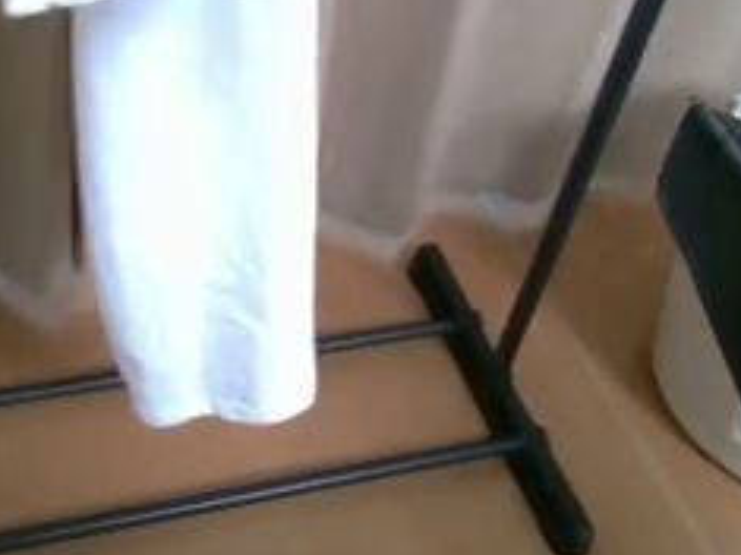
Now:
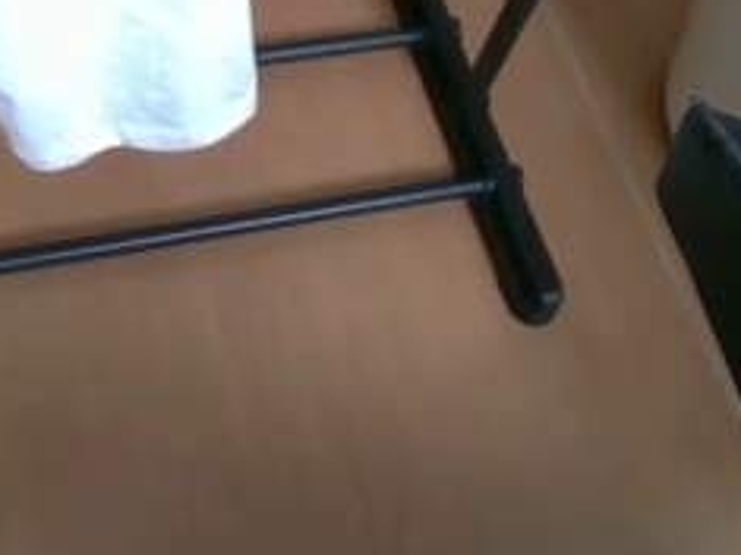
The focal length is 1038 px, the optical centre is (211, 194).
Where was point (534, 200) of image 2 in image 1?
[559, 454]
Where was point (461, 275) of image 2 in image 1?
[504, 520]
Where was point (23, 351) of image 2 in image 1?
out of view
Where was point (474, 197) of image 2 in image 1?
[509, 454]
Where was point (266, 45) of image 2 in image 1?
[325, 338]
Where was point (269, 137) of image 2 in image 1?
[332, 414]
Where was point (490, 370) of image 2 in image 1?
out of view
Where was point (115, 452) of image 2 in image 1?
out of view
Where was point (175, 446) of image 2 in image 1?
out of view
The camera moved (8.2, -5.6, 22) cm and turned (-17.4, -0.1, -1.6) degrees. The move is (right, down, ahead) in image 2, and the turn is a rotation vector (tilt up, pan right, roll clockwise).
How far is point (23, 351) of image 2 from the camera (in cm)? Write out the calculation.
In image 1: out of view, so can't triangulate
Estimated depth ≈ 80.0 cm
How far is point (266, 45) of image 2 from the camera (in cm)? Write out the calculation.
In image 1: (325, 338)
Lens distortion: small
With the camera's turn undone = (325, 338) rotated by (17.4, 0.1, 1.6) degrees = (328, 23)
Parallax in x = 328 - 266 = 62 px
Pixels from centre = 328 - 211 = 117 px
Depth = (focal length · move right - pixels from centre · move ahead) / parallax = (1038 · 8.2 - 117 · 22) / 62 = (8511.6 - 2574) / 62 = 5937.6 / 62 = 95.8 cm
